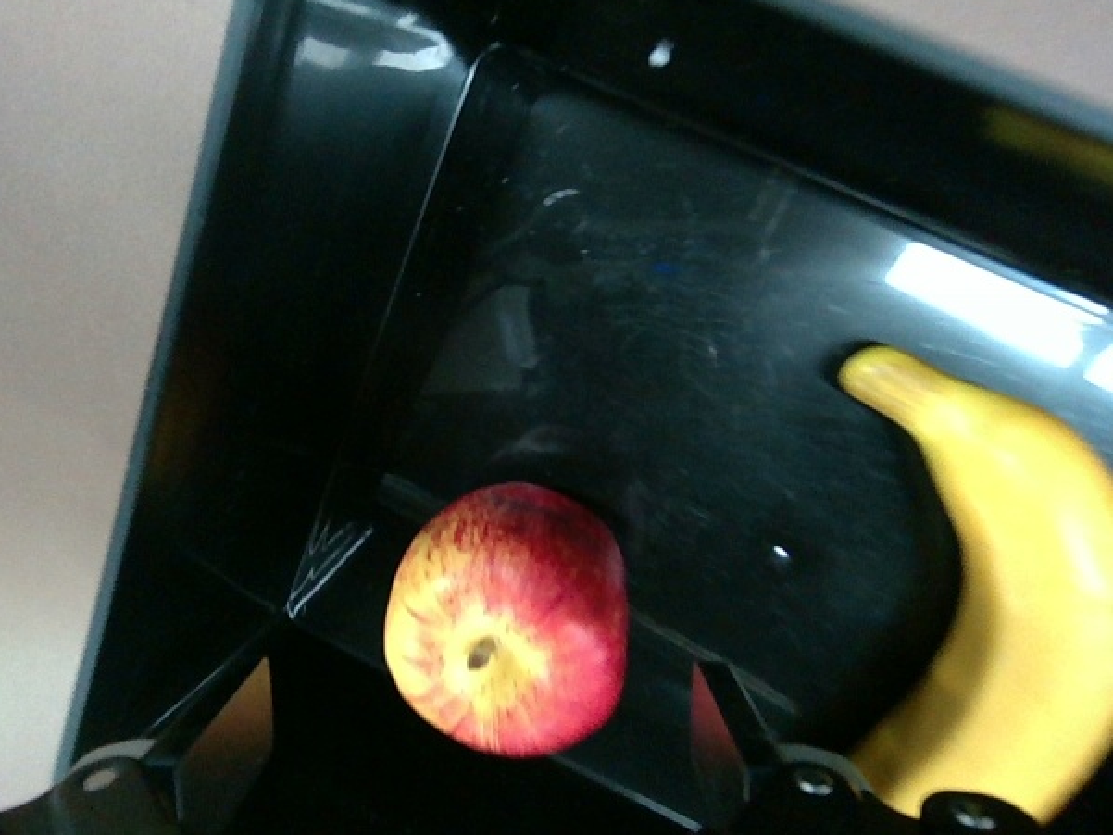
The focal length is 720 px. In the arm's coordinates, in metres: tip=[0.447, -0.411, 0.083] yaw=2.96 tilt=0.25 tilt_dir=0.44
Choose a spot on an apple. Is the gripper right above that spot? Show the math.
Apple: pixel (506, 619)
Where the gripper would land: (504, 648)
Gap right in the image ≈ 0.001 m
Gap up in the image ≈ 0.008 m
Image right, in the arm's axes = (cos(yaw), sin(yaw)) = (cos(2.96), sin(2.96)) = (-0.984, 0.181)
Image up, in the arm's axes = (-sin(yaw), cos(yaw)) = (-0.181, -0.984)
Move = gap right · image right + gap up · image up = 0.001 · (-0.984, 0.181) + 0.008 · (-0.181, -0.984) = (-0.002, -0.008) m
New position = tip + move = (0.447, -0.411) + (-0.002, -0.008) = (0.445, -0.419) m
Distance to move = √((-0.002)² + (-0.008)²) = 0.008 m
Lined up (within 0.02 m)? 0.008 < 0.02, so yes
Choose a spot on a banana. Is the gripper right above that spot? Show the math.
Banana: pixel (1008, 717)
Where the gripper would land: (504, 648)
Gap right in the image ≈ 0.131 m
Gap up in the image ≈ -0.022 m
Image right, in the arm's axes = (cos(yaw), sin(yaw)) = (cos(2.96), sin(2.96)) = (-0.984, 0.181)
Image up, in the arm's axes = (-sin(yaw), cos(yaw)) = (-0.181, -0.984)
Move = gap right · image right + gap up · image up = 0.131 · (-0.984, 0.181) + (-0.022) · (-0.181, -0.984) = (-0.125, 0.045) m
New position = tip + move = (0.447, -0.411) + (-0.125, 0.045) = (0.322, -0.366) m
Distance to move = √((-0.125)² + 0.045²) = 0.133 m
Lined up (within 0.02 m)? 0.133 ≥ 0.02, so no
